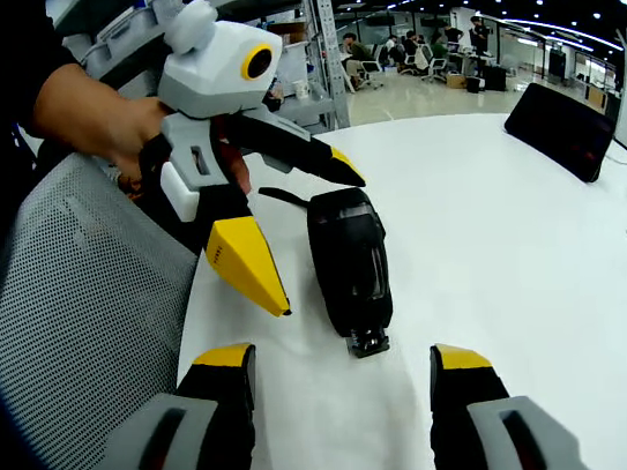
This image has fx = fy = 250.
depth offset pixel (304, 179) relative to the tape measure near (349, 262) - 21.0cm
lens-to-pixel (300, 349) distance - 17.0cm
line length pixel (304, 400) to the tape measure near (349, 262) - 10.1cm
